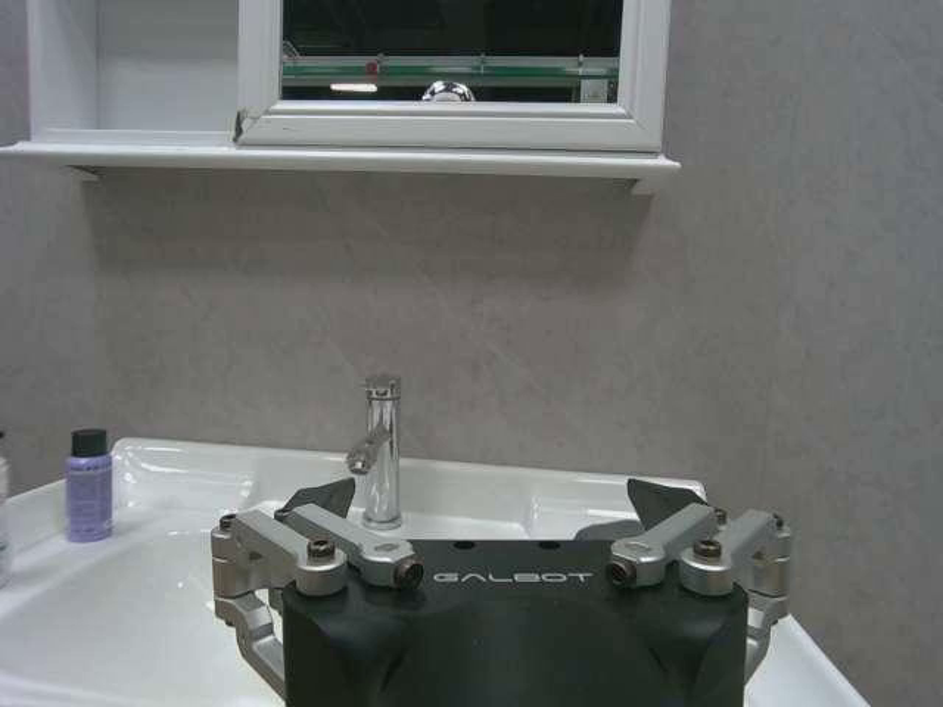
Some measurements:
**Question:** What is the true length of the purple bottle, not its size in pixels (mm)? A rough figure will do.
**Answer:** 124

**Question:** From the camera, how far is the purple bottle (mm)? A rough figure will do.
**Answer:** 632

